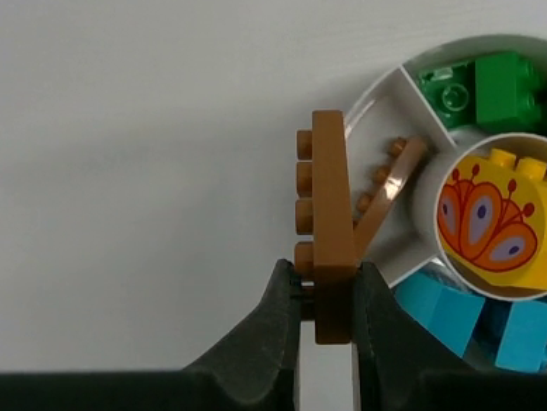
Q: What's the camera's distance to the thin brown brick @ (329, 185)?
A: About 144 millimeters
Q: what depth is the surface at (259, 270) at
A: About 329 millimeters
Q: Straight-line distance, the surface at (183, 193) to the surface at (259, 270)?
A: About 63 millimeters
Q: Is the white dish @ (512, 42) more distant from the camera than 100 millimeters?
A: Yes
